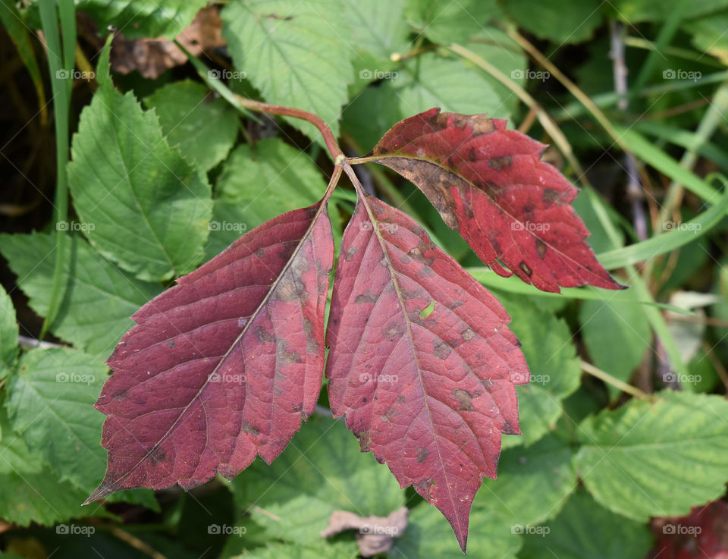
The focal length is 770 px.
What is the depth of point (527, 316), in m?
0.25
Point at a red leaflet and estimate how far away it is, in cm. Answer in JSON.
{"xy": [420, 362], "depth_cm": 18.9}
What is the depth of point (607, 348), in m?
0.29
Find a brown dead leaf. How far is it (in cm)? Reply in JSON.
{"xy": [167, 50], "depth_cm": 25.7}
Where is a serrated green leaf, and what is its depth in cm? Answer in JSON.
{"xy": [136, 186], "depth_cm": 21.8}
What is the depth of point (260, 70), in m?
0.23
